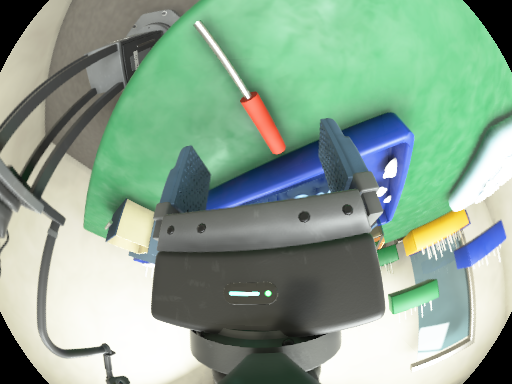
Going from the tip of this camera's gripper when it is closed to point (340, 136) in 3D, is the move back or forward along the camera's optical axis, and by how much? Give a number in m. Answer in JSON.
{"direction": "back", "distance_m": 0.038}

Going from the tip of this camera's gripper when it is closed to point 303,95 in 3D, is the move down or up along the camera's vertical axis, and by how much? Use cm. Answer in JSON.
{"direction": "up", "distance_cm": 7.0}

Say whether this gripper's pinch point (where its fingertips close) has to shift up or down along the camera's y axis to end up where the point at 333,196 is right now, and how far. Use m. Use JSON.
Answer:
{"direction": "down", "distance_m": 0.035}

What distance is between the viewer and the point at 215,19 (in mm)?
88

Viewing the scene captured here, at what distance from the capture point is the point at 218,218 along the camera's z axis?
71mm

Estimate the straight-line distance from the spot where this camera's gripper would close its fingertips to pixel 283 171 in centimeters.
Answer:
9.4

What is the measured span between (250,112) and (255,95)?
0.73 inches

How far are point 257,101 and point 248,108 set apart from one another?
1.1cm

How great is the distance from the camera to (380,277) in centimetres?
4.3

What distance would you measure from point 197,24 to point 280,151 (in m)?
0.17

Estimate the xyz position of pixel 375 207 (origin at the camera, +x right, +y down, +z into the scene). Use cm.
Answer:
(5.4, 0.7, 6.3)

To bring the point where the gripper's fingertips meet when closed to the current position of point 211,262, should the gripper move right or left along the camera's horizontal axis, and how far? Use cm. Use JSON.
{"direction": "left", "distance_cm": 1.9}

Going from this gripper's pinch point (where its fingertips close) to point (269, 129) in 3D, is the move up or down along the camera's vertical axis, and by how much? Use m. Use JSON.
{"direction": "up", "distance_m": 0.034}

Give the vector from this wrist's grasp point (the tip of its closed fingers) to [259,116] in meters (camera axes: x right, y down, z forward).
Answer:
(0.002, -0.043, 0.033)

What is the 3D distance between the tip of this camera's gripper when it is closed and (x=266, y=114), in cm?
5.9

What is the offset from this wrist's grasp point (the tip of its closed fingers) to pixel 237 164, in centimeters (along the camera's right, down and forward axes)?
(-2.9, -0.8, 12.2)

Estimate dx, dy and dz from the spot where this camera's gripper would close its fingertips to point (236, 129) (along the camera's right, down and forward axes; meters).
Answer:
(-0.025, -0.043, 0.069)

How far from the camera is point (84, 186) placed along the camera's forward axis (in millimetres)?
1175

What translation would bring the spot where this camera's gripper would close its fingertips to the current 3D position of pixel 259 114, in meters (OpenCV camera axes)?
(0.002, -0.044, 0.031)

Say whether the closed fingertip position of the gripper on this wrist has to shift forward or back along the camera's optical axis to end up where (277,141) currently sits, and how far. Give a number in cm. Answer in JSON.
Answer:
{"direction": "forward", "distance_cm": 6.4}
